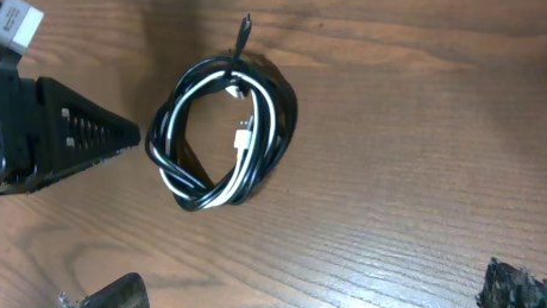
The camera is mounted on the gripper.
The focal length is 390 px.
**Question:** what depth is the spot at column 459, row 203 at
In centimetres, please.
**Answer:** About 22.5 cm.

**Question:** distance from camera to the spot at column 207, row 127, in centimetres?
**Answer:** 34.2 cm.

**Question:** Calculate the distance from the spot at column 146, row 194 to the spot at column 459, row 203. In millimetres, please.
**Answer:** Approximately 275 mm.

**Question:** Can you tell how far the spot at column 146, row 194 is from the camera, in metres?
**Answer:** That's 0.372 m.

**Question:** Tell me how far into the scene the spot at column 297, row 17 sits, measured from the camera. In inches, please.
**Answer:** That's 12.0 in.

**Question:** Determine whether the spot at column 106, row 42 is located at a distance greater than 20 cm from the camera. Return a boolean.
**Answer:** true

